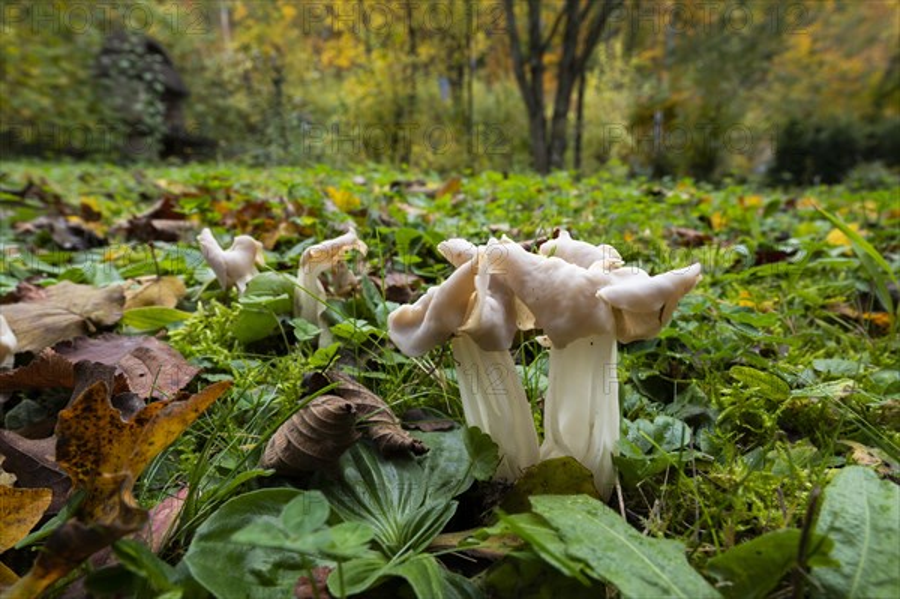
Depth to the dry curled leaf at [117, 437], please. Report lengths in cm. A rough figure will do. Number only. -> 24
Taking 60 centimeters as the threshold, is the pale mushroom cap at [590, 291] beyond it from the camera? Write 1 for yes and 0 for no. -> 0
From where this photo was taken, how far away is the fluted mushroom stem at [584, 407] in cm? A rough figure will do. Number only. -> 27
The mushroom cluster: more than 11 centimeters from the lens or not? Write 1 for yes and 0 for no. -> 1
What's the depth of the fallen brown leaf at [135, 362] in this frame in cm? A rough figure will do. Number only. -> 35
